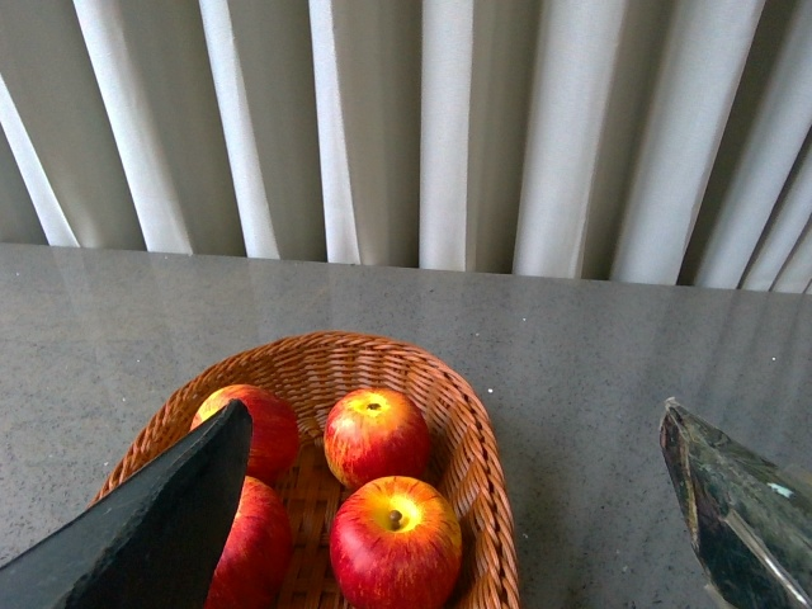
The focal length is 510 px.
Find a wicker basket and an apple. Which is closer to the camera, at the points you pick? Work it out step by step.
Wicker basket: at (311, 368), depth ≈ 42.6 cm
Apple: at (396, 538), depth ≈ 25.2 cm
Comparison: 25.2 < 42.6
Answer: apple
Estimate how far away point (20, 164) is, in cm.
67.6
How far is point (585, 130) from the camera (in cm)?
54.9
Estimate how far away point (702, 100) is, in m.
0.519
